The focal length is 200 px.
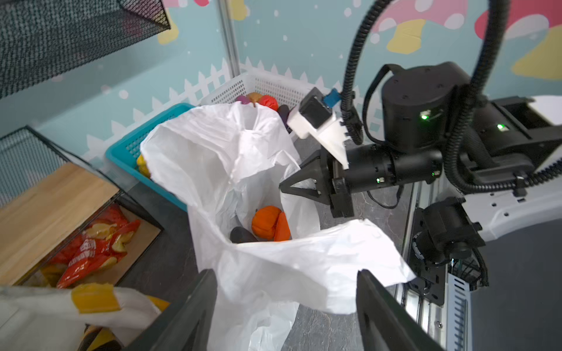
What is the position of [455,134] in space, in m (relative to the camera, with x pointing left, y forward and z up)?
(-0.151, 0.173, 0.029)

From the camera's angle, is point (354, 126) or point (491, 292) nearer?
point (354, 126)

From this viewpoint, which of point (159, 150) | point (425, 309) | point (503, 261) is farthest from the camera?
point (503, 261)

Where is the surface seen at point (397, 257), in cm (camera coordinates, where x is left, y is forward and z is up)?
(-9.7, 16.9, -7.1)

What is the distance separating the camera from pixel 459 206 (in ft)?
1.154

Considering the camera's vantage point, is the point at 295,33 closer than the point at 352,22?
No

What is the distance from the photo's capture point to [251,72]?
76.9cm

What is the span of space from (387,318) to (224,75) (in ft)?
2.810

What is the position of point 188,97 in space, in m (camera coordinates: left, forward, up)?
(0.330, 0.676, 0.233)

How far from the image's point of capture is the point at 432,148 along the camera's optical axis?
0.690ft

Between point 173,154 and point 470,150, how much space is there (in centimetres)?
31.7

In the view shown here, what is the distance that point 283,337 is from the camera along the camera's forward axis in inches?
13.91

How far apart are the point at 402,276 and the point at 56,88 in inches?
26.35

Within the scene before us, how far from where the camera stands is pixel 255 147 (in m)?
0.239

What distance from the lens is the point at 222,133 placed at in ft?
0.765

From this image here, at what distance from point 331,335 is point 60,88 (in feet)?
2.331

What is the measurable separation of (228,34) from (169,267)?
704mm

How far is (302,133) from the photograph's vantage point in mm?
232

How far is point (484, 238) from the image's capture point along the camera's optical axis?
1.054ft

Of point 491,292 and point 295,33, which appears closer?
point 491,292

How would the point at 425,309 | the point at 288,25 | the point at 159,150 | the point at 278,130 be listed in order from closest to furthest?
the point at 159,150 → the point at 278,130 → the point at 425,309 → the point at 288,25

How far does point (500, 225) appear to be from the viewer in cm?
30.0

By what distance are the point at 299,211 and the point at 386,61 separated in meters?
0.462
